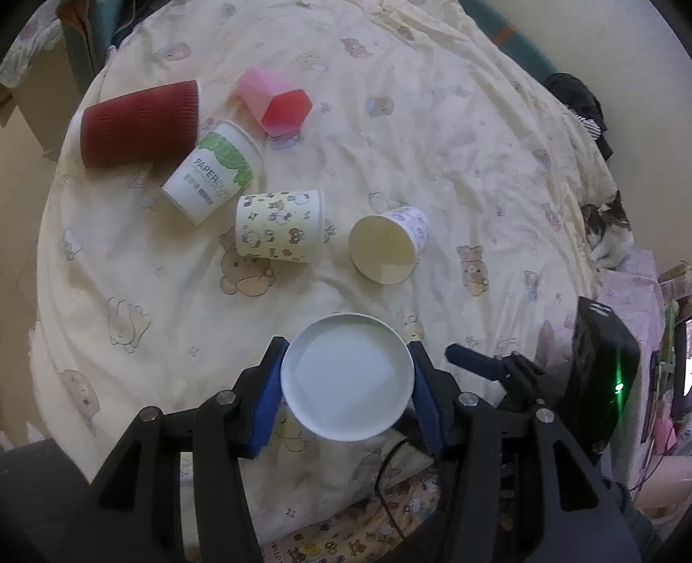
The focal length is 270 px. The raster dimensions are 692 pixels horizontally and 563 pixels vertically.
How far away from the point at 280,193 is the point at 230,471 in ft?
0.674

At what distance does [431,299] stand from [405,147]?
8.54 inches

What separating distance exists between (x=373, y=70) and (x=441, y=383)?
492mm

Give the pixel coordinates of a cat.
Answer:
[608, 230]

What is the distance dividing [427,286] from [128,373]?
1.028ft

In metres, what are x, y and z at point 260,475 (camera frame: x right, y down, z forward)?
(-0.072, 0.162, 0.179)

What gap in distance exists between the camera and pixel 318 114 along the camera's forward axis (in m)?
0.314

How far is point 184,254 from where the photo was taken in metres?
0.218

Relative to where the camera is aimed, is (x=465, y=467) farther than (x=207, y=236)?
No

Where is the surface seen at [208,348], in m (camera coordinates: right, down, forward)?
(-0.113, 0.056, 0.200)

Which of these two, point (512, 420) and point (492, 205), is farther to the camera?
point (492, 205)

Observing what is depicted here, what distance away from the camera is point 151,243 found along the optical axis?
206 millimetres

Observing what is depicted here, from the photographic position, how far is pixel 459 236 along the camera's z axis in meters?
0.348

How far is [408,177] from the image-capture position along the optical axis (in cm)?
34.0

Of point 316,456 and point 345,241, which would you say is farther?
point 345,241

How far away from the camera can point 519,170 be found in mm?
450

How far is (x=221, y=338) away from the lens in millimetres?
208

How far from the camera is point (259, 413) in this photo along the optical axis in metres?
0.076

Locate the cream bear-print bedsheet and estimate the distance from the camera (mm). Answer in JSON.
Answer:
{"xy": [455, 139], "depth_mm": 393}
